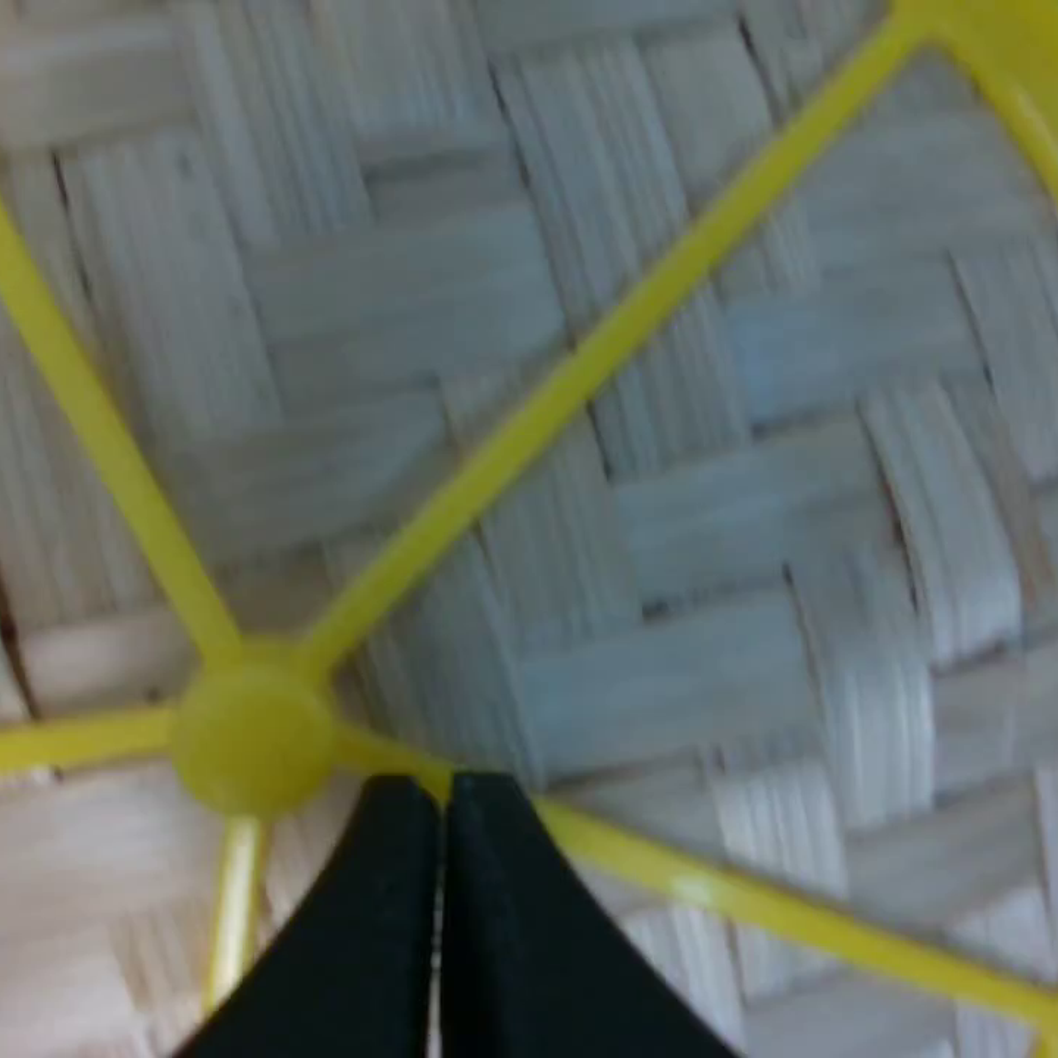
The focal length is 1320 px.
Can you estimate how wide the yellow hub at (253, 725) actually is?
Looks like 0.6 inches.
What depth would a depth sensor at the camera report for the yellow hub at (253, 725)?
About 4.5 inches.
